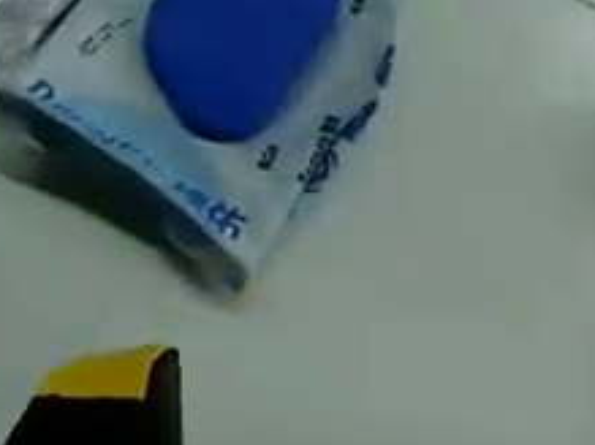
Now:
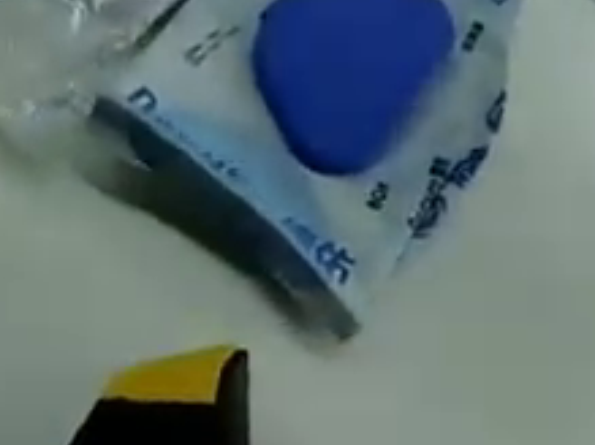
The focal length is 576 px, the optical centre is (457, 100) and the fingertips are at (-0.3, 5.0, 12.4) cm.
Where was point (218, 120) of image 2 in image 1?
[110, 102]
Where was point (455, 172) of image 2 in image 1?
[346, 128]
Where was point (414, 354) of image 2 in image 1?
[318, 303]
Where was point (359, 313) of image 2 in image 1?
[252, 265]
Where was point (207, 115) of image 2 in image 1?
[100, 98]
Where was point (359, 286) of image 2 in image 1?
[251, 240]
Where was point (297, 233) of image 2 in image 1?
[188, 196]
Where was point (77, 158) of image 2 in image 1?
out of view
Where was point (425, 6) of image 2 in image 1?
out of view
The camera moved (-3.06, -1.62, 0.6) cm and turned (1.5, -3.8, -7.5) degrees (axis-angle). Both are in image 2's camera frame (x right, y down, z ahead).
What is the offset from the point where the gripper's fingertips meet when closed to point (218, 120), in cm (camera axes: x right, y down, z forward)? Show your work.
Same point in image 1: (110, 102)
Lens distortion: too large to triangulate
Estimated depth: about 18.0 cm
Right of the camera: about -8.0 cm
Down from the camera: about 0.7 cm
From the fingertips = (right, down, depth) - fingertips = (-8.0, 0.7, 18.0) - (-0.3, 5.0, 12.4) = (-7.7, -4.3, 5.6) cm
Between the fingers? no
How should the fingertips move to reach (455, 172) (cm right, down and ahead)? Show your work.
Same point in image 1: (346, 128)
Lens distortion: small
With the camera's turn undone = (346, 128) rotated by (-1.5, 3.8, 7.5) degrees = (381, 131)
Parallax in x = 381 - 455 = -74 px
Pixels from centre = 381 - 457 = -76 px
Depth = (focal length * move right - pixels from centre * move ahead) / parallax = (576 * (-3.06) - (-76) * 0.6) / (-74) = (-1762.56 - (-45.6)) / (-74) = -1716.96 / (-74) = 23.2 cm
Right of the camera = (x - centre x) * depth / focal length = (455 - 457) * 23.2 / 576 = -0.1 cm
Down from the camera = (y - centre y) * depth / focal length = (172 - 100) * 23.2 / 576 = 2.9 cm
From the fingertips = (right, down, depth) - fingertips = (-0.1, 2.9, 23.2) - (-0.3, 5.0, 12.4) = (0.2, -2.1, 10.8) cm
Between the fingers? no
